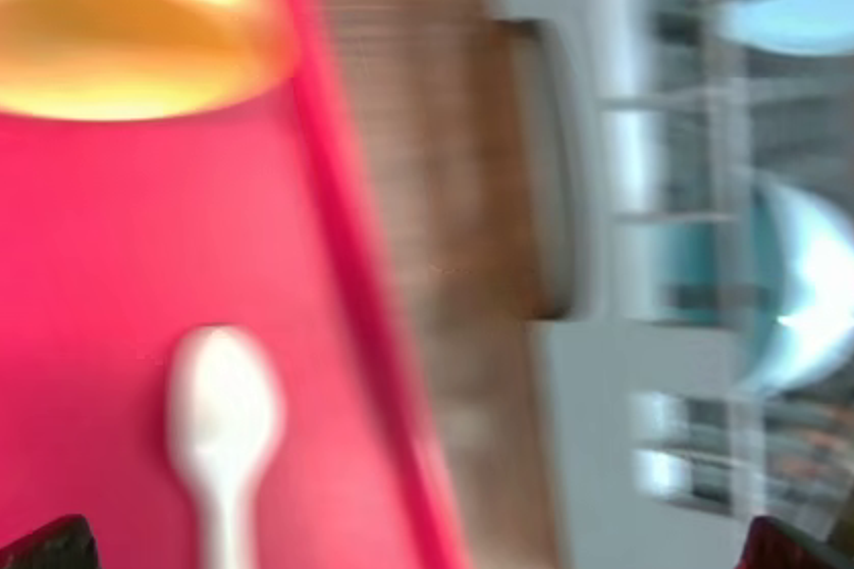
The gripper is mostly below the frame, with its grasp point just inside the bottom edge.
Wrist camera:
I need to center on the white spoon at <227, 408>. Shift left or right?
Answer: left
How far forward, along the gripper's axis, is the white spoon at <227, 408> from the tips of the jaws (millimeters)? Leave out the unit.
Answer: 102
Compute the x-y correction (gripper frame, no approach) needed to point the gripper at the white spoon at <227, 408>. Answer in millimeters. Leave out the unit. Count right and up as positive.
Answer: -61, -45
